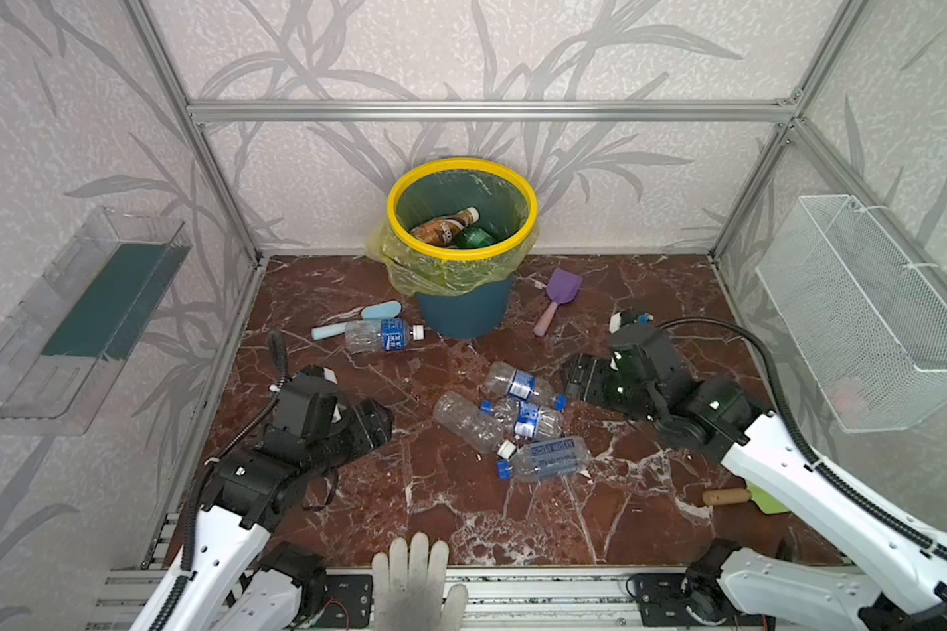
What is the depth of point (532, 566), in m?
0.79
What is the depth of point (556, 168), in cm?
110.7
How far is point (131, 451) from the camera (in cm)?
83.6
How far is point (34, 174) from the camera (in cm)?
65.3
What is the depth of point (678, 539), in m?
0.81
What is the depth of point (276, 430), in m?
0.55
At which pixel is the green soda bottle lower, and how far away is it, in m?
(467, 238), 1.031 m
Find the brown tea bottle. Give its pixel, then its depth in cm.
(435, 232), 97.8 cm
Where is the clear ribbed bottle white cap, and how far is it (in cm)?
(483, 430), 87.7 cm
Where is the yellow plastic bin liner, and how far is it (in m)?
(422, 276), 0.881 m
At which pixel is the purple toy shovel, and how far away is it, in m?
(564, 286), 1.167 m
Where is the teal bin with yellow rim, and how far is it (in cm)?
(481, 315), 111.3 cm
